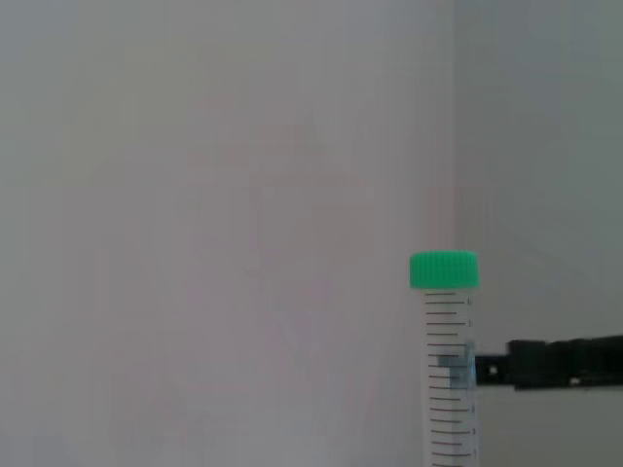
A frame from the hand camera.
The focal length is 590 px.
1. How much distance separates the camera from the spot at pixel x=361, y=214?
Approximately 70.8 cm.
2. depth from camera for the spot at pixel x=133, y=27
Approximately 40.4 cm.
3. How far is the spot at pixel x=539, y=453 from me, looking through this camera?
Approximately 87.6 cm.
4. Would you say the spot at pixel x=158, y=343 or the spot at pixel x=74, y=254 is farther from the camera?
The spot at pixel x=158, y=343.
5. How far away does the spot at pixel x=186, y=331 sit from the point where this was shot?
Approximately 45.0 cm.
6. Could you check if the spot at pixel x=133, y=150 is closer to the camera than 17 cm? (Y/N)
N.
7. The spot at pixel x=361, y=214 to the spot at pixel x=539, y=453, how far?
Approximately 47.2 cm.
